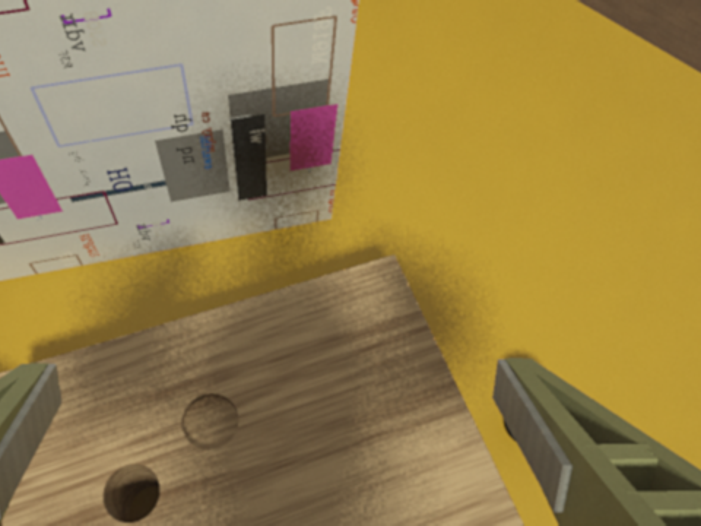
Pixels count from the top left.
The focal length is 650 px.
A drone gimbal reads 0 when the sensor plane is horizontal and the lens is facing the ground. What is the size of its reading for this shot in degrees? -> 29
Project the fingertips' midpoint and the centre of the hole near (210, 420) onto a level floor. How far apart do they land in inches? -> 1.3
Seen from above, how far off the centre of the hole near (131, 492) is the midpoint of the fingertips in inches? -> 1.9
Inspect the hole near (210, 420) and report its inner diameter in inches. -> 0.8
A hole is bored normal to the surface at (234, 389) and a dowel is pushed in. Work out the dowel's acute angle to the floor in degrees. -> 89
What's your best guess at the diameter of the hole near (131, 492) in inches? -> 0.7
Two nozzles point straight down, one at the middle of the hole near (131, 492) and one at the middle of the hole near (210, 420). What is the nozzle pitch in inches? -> 1.3
